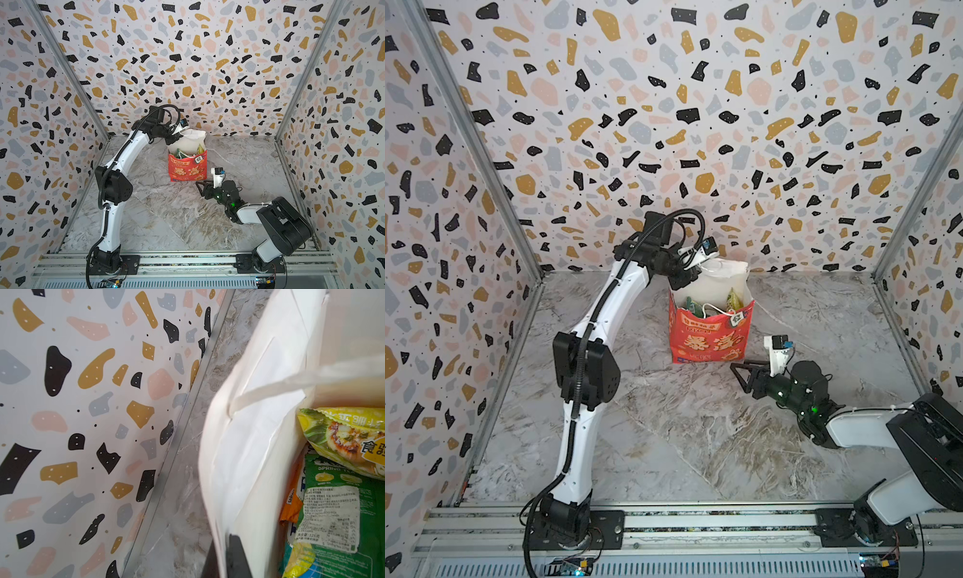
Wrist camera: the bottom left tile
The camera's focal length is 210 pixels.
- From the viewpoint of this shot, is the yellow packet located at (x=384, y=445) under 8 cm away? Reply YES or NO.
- NO
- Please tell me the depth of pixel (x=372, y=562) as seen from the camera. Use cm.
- 12.4 cm
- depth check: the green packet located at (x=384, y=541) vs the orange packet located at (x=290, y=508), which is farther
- the orange packet
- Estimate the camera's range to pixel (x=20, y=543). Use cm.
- 28.2 cm
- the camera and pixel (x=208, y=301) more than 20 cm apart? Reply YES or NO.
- YES
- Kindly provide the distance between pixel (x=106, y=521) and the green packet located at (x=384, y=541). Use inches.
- 14.5 in
